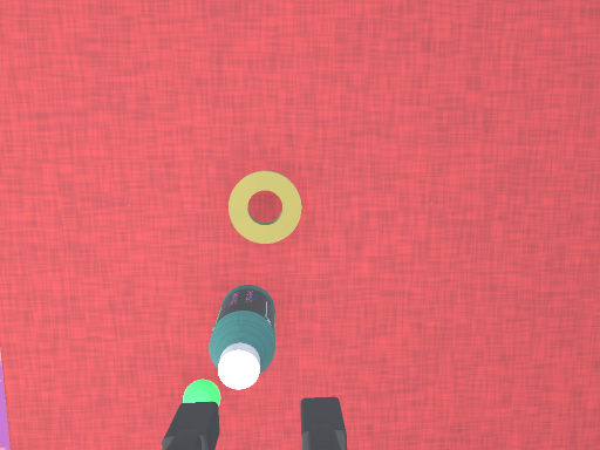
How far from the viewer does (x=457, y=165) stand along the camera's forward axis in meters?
0.474

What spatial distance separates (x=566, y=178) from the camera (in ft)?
1.580

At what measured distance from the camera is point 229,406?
19.64 inches

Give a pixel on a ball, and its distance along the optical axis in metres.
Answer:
(202, 391), 0.464 metres

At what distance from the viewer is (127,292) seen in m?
0.476

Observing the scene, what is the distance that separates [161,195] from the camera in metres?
0.464

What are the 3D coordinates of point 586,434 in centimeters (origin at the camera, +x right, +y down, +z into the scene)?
(30.3, 22.1, 52.5)

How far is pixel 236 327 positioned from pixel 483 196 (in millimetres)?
269

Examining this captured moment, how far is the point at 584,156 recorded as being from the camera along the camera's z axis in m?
0.479

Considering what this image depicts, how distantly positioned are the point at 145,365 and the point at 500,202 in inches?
15.02

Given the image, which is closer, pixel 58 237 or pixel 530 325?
pixel 58 237

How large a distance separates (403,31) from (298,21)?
0.097 meters

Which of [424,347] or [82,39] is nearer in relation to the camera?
[82,39]

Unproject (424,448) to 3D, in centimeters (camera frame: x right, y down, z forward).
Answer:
(13.0, 23.3, 51.7)

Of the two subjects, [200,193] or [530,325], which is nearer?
[200,193]

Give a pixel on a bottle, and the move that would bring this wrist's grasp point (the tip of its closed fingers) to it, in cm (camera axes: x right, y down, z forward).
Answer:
[244, 336], offset (-3.2, 3.6, 24.9)

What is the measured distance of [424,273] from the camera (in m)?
0.489

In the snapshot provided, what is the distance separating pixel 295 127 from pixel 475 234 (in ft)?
0.667

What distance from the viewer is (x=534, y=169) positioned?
47.9cm
